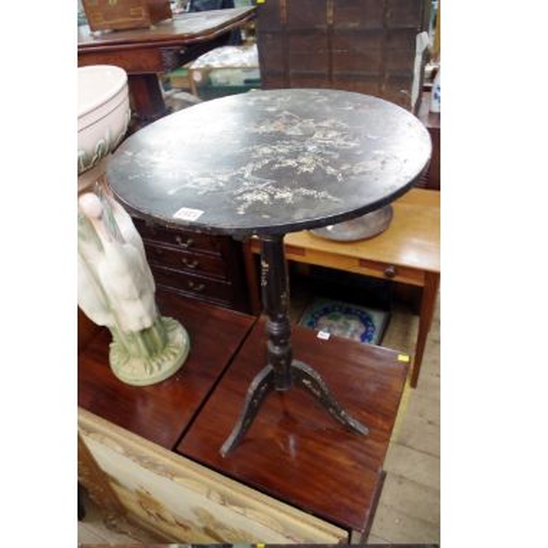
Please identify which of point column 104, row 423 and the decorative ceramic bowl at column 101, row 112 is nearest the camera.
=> The decorative ceramic bowl at column 101, row 112
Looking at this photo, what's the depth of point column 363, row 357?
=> 141 cm
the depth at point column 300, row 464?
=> 117 cm
